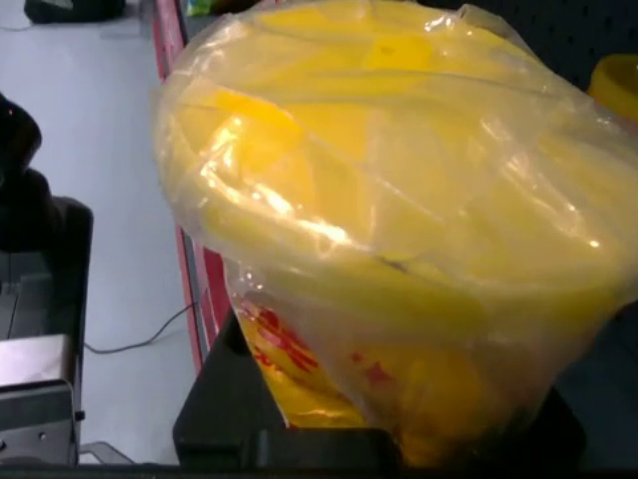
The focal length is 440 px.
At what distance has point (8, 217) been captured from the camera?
1.411 ft

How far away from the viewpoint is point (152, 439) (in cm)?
104.0

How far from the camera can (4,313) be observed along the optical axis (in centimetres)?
42.1

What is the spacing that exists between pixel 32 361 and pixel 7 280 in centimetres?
10.2

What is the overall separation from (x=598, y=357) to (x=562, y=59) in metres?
0.258

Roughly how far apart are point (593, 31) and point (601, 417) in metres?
0.303

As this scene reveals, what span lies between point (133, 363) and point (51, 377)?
0.833 m

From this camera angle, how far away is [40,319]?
42.4cm

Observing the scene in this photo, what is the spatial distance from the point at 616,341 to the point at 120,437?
3.516 feet

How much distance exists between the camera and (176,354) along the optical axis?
1180 mm

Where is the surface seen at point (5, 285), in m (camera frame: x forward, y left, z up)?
(0.439, 0.319, -0.047)

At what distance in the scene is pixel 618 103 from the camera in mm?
213

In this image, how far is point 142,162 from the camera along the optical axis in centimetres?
163.2

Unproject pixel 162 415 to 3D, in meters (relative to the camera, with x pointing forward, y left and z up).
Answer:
(1.078, 0.389, -0.439)

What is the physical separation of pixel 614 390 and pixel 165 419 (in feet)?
3.343

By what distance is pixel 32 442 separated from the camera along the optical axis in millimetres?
381

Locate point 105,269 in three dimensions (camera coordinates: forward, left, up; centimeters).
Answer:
(132.9, 65.6, -9.2)

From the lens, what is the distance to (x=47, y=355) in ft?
1.317
